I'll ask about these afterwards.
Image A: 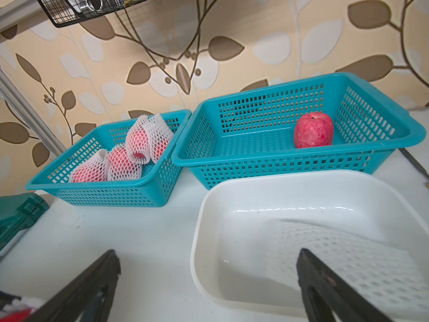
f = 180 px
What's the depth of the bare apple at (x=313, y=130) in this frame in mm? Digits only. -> 345
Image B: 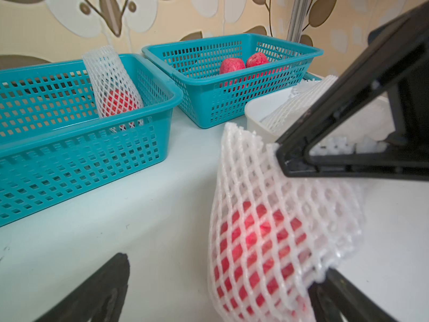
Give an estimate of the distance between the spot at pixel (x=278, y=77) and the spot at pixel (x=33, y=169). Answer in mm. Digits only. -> 403
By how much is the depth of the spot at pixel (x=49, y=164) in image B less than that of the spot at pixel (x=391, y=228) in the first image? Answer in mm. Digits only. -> 34
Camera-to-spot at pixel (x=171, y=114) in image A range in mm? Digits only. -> 483
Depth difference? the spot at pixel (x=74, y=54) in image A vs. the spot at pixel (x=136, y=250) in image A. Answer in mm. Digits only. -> 164
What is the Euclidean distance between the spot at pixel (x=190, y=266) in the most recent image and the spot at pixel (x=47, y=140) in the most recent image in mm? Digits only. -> 177
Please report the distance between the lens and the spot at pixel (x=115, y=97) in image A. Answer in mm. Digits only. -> 542
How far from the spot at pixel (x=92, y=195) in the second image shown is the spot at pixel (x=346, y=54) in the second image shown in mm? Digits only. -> 762
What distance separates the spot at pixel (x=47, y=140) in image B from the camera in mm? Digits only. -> 167
